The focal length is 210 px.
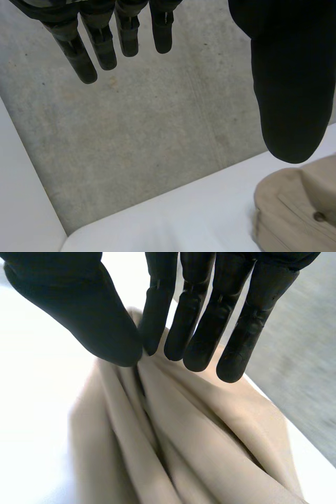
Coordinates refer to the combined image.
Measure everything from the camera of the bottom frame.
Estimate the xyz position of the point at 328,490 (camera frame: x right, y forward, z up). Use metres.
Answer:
(0.355, 0.450, -0.251)

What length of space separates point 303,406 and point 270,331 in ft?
0.771

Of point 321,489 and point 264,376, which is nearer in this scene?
point 321,489

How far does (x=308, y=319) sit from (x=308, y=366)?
128mm

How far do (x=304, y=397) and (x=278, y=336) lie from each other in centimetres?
18.9

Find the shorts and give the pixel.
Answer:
(210, 431)

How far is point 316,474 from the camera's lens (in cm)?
46.9

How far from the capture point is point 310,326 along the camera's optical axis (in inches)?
21.90

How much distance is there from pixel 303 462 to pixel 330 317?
37.0 cm

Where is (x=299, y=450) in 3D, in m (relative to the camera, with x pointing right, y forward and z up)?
(0.327, 0.505, -0.184)

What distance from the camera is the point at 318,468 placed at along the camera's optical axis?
48.7 cm

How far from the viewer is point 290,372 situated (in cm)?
59.1

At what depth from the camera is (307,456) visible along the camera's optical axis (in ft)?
1.644

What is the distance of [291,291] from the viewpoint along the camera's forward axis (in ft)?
1.922

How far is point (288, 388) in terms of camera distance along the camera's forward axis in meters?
0.595

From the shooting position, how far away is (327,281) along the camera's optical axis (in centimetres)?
53.1
